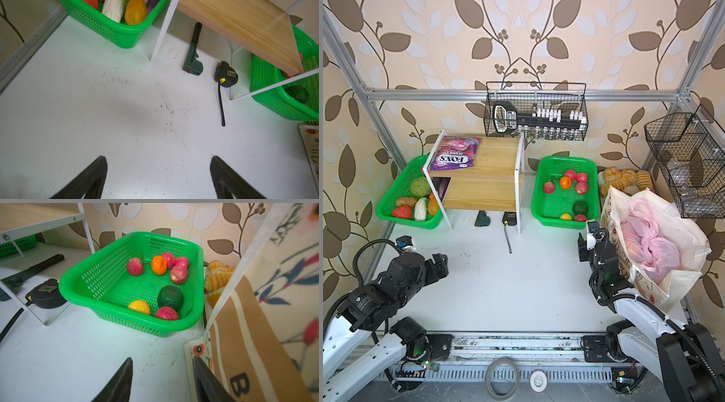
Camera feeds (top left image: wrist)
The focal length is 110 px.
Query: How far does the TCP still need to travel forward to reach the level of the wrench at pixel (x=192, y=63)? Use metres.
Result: 0.289 metres
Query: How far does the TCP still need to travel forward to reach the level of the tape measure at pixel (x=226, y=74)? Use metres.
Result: 0.285 metres
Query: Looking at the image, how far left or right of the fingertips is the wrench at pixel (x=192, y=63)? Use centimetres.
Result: 10.6 centimetres to the right
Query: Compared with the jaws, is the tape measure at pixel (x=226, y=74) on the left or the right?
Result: Right
